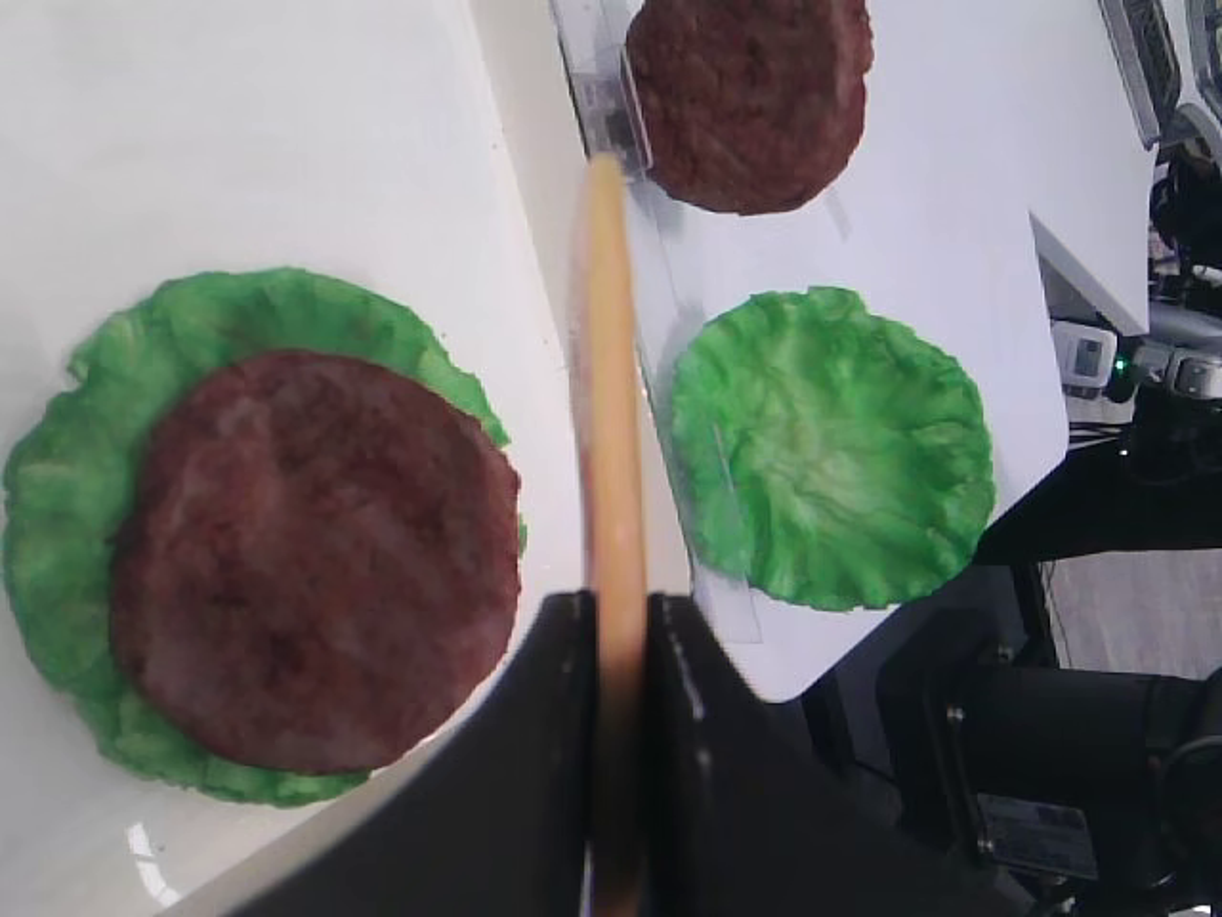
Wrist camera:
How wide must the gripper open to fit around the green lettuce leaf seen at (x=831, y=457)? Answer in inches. 3.9
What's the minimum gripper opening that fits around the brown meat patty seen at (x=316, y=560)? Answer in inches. 3.4
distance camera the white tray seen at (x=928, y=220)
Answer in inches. 20.6
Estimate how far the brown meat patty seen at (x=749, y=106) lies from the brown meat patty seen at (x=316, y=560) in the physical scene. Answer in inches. 7.8
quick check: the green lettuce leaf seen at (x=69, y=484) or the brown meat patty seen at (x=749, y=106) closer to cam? green lettuce leaf
